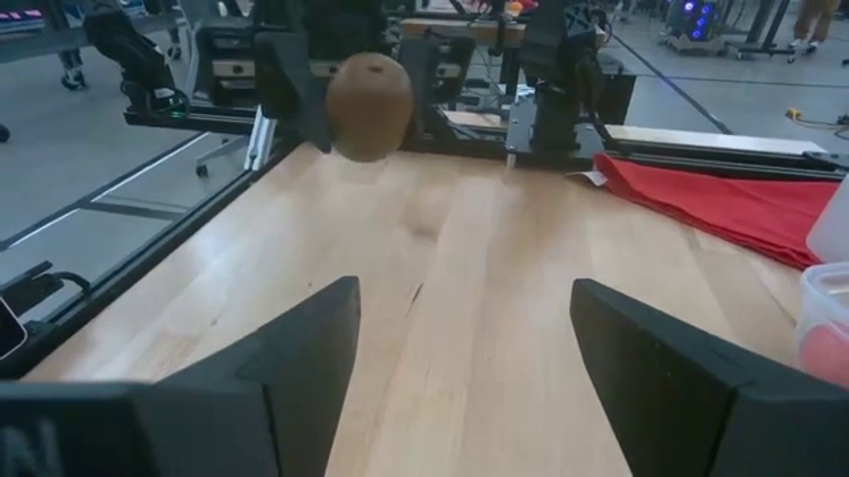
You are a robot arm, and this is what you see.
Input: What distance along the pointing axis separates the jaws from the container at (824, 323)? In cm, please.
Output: 12.2
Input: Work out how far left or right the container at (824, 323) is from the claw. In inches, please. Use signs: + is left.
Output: -8.9
